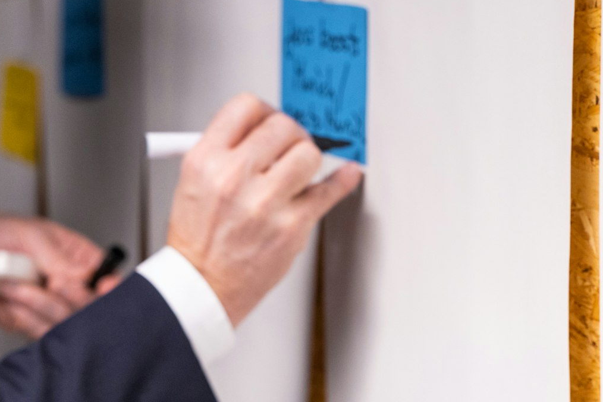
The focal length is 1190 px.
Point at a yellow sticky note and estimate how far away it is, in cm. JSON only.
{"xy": [19, 112], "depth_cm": 97.2}
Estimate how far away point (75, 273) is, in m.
0.779
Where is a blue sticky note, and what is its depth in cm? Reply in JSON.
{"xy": [325, 74], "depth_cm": 56.7}
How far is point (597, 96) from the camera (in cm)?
43.5
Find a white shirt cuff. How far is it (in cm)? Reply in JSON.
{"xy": [189, 302], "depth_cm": 54.6}
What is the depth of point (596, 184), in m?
0.437
